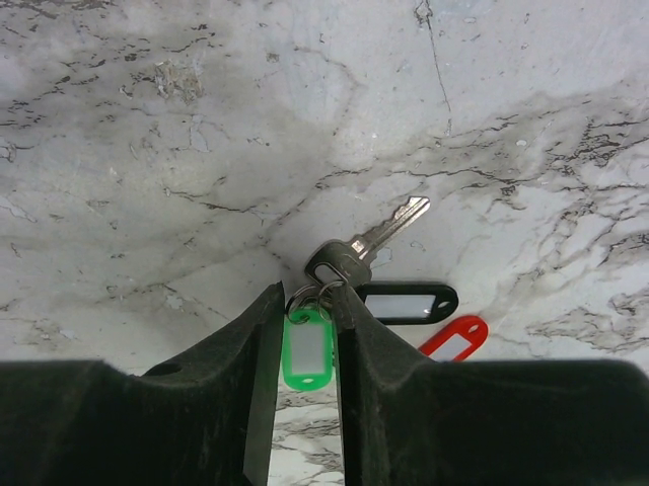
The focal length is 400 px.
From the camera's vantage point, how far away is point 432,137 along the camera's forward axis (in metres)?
0.134

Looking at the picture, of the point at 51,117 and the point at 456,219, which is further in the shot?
the point at 456,219

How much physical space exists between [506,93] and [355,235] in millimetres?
70

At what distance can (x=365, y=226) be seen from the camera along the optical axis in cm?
14.8

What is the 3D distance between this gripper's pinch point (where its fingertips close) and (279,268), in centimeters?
1.5

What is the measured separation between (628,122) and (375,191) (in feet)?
0.309

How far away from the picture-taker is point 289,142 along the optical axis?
0.128 metres

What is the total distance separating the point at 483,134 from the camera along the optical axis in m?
0.136

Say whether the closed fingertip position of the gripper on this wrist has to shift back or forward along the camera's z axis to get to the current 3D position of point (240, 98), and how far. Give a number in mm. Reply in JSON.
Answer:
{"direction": "back", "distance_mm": 29}

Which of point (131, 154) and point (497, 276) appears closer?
point (131, 154)

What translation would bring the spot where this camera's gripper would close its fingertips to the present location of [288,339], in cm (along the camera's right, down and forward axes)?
(-0.9, 2.1, 1.7)

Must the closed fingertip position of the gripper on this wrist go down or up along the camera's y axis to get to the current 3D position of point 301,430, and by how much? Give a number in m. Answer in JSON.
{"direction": "down", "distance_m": 0.076}

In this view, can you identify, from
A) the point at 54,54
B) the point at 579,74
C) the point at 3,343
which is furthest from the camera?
the point at 3,343

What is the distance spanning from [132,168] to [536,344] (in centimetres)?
19.2

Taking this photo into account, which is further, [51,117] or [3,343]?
[3,343]

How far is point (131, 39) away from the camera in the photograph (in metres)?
0.108

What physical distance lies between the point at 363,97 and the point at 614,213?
116mm

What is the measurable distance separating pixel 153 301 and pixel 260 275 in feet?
0.137

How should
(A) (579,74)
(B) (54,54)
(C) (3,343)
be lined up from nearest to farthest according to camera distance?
1. (B) (54,54)
2. (A) (579,74)
3. (C) (3,343)

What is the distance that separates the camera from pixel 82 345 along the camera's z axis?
157 millimetres

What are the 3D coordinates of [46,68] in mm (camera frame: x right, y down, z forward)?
(-78, -49, 109)

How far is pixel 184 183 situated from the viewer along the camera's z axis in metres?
0.130

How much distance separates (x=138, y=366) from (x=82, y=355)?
0.071 feet

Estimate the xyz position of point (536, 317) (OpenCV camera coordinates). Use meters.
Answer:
(0.098, 0.034, 0.184)

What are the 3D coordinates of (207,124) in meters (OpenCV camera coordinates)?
(-0.037, -0.037, 0.122)

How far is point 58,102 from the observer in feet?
0.372

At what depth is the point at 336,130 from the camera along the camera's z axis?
0.422ft
